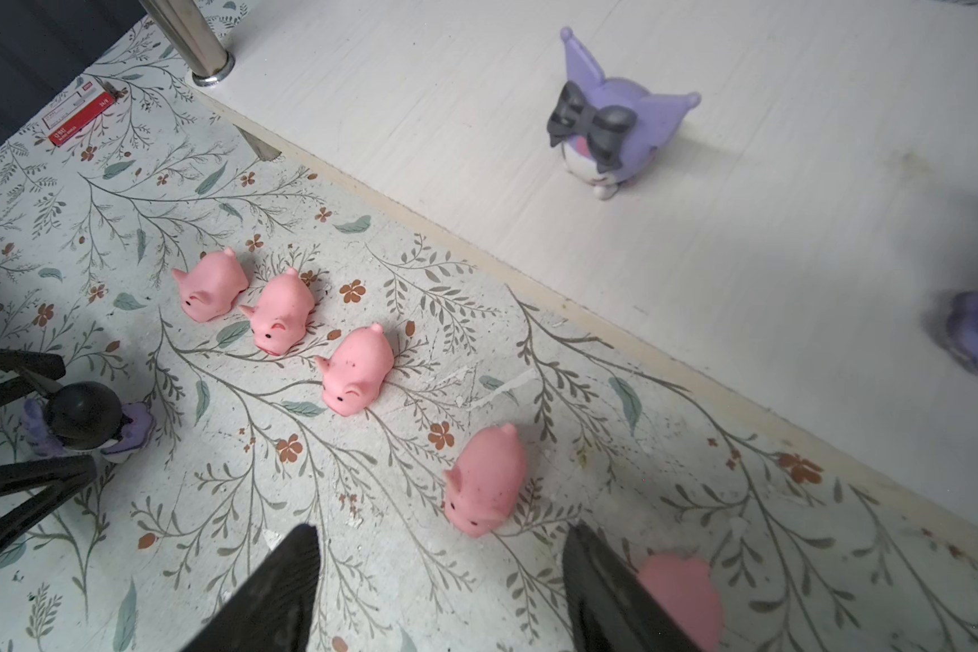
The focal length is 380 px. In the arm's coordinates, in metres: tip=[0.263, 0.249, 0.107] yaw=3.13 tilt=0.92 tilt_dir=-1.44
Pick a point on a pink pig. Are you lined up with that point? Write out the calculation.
Pink pig: at (485, 479)
Where the gripper would land if it went straight down: (472, 534)
Error right in the picture ≈ 0.008 m
Error up in the picture ≈ 0.021 m
Picture right, in the arm's axes = (cos(yaw), sin(yaw)) = (cos(3.13), sin(3.13)) = (-1.000, 0.012)
Picture up, in the arm's axes = (-sin(yaw), cos(yaw)) = (-0.012, -1.000)
Move = error right × picture right + error up × picture up = 0.008 × (-1.000, 0.012) + 0.021 × (-0.012, -1.000) = (-0.008, -0.021) m
New position = tip + move = (0.263, 0.249) + (-0.008, -0.021) = (0.255, 0.228) m
Length of the move = √((-0.008)² + (-0.021)²) = 0.022 m
Lined up (within 0.02 m)? 0.022 ≥ 0.02, so no
